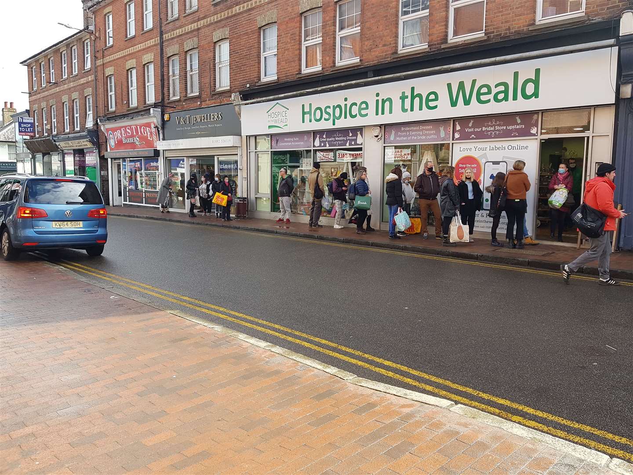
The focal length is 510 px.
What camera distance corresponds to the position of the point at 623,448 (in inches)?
127

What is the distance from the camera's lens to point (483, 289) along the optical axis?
774 cm

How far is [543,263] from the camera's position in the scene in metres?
9.52

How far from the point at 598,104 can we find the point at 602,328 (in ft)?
22.0

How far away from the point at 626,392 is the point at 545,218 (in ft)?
28.2

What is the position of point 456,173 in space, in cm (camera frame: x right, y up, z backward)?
(365, 168, -1327)

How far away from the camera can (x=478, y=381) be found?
4.31m

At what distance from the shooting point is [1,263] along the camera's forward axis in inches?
391

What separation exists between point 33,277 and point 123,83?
826 inches

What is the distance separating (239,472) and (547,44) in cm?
1154

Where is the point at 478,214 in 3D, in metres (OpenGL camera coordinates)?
(4.13, 0.58, -12.96)

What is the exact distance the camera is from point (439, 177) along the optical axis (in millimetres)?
12695

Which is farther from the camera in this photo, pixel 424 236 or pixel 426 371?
pixel 424 236

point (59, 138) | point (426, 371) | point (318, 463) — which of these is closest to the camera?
point (318, 463)

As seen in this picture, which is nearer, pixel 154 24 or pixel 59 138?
pixel 154 24

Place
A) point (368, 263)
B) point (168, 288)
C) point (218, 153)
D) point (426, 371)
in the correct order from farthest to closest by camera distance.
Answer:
point (218, 153), point (368, 263), point (168, 288), point (426, 371)

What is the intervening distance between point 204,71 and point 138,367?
19041 millimetres

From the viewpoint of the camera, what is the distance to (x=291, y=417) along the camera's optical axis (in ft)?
11.6

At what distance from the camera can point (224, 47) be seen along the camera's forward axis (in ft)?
67.7

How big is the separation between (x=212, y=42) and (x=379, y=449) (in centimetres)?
2059

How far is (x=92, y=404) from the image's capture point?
12.2ft

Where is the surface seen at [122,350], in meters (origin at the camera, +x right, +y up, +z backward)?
(-1.86, -1.09, -4.88)

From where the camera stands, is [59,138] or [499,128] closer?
[499,128]
